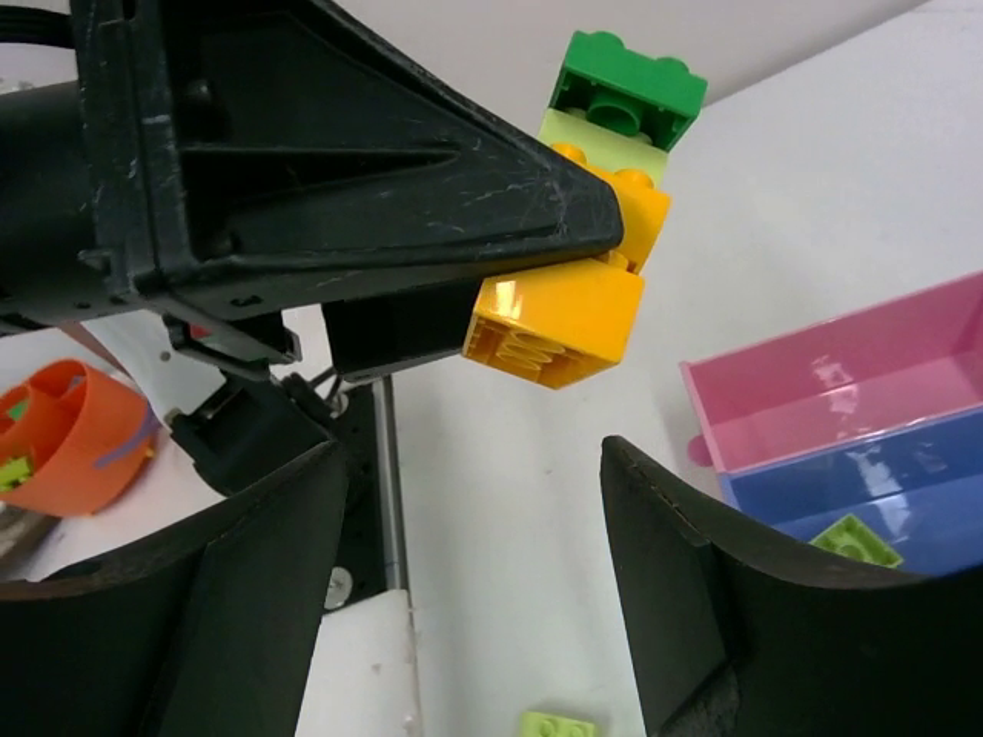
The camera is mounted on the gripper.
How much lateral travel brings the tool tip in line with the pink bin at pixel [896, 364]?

Right by 24.6 cm

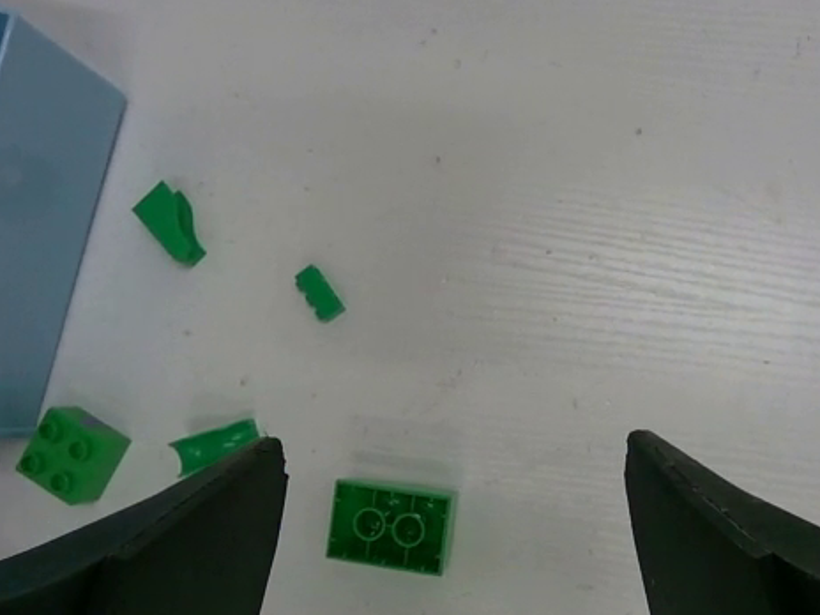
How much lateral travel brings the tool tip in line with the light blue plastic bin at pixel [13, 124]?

Left by 17.1 cm

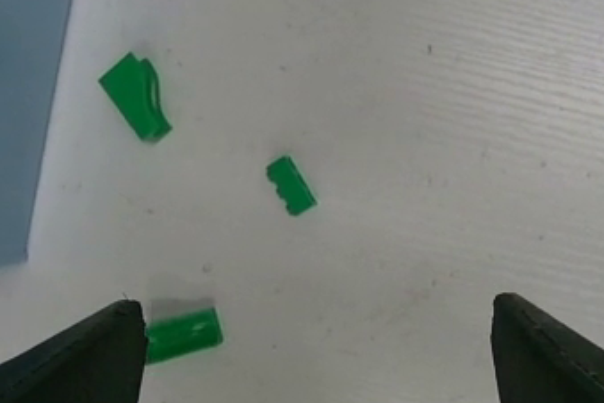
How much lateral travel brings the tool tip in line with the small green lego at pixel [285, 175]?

Left by 1.7 cm

